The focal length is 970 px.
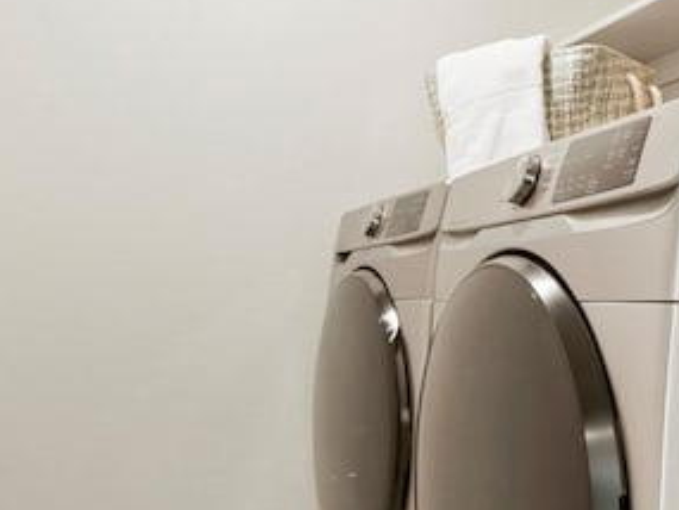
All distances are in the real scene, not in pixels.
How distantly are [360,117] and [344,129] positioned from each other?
53mm

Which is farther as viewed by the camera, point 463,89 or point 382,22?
point 382,22

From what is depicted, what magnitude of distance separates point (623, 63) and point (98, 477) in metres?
1.43

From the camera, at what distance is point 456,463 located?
1247 mm

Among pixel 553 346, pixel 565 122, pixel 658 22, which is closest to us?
pixel 553 346

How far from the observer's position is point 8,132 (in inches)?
85.9

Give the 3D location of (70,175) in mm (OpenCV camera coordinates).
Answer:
(-597, -177, 2216)

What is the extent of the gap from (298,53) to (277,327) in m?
0.66

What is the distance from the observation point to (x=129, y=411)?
223cm

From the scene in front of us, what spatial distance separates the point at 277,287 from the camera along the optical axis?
2322 mm

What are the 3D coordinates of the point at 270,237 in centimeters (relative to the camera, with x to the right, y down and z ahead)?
(-16, -4, 233)

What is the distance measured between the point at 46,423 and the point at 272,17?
107 cm

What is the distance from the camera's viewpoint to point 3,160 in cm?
218

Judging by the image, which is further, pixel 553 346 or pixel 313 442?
pixel 313 442

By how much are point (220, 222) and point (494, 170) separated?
1139 mm

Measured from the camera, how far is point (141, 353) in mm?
2241

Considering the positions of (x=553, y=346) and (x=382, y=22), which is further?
(x=382, y=22)

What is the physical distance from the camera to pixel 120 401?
2221mm

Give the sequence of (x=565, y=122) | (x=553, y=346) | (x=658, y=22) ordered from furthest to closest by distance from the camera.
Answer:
(x=658, y=22)
(x=565, y=122)
(x=553, y=346)

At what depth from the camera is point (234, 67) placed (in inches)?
91.5

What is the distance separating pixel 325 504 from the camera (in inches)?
78.3

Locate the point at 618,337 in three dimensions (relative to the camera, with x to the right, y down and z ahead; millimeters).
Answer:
(272, 80, 932)

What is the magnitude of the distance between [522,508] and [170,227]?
1.38m
